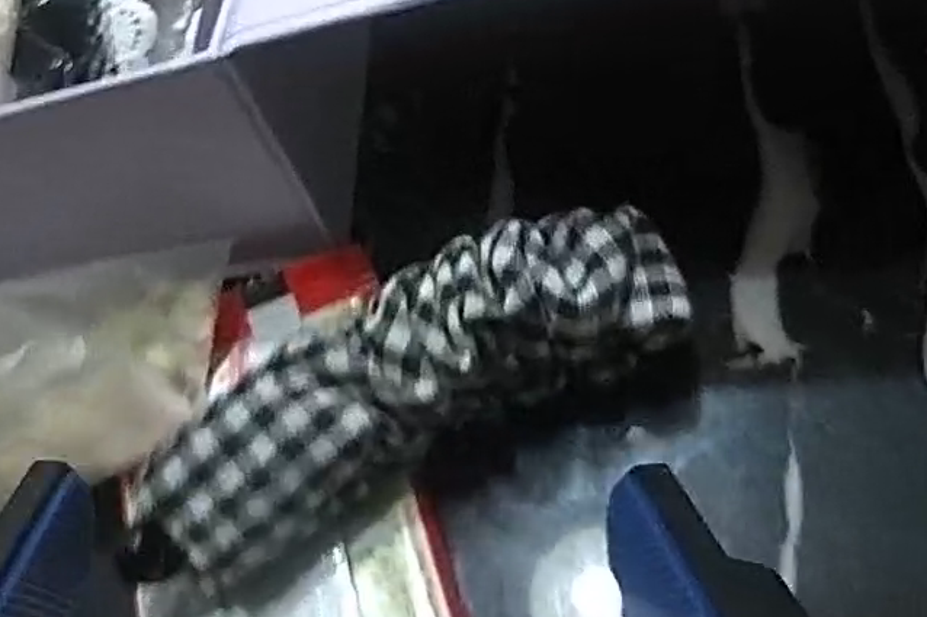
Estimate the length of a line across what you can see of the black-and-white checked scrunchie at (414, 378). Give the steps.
True span ≈ 9.4 cm
Edges: (130, 555), (659, 234)
Span in pixels = √((659 - 130)² + (555 - 234)²) = 619 px
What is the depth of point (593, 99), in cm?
18.1
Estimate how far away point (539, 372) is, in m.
0.132
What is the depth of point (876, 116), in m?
0.156
